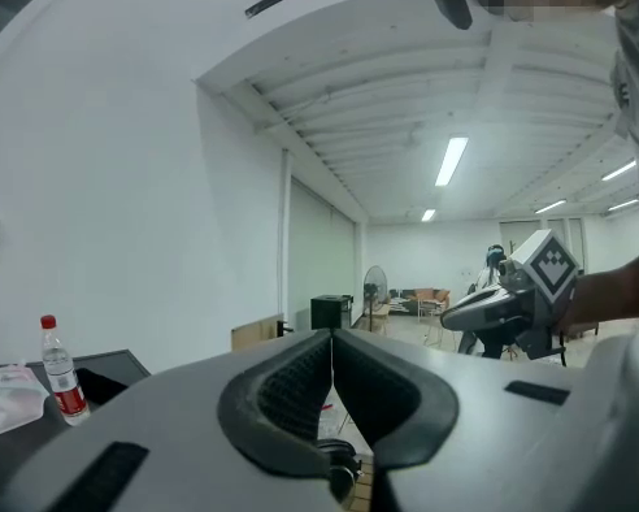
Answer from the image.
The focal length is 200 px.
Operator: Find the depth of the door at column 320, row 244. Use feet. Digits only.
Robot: 10.3
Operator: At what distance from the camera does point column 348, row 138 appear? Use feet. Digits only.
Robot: 6.5
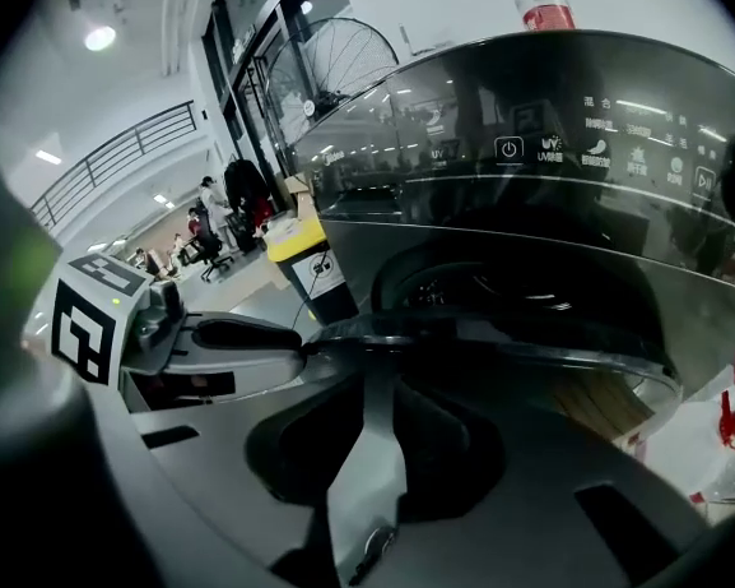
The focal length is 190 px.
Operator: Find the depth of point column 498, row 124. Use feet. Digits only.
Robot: 0.3
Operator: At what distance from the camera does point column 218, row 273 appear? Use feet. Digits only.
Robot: 9.3
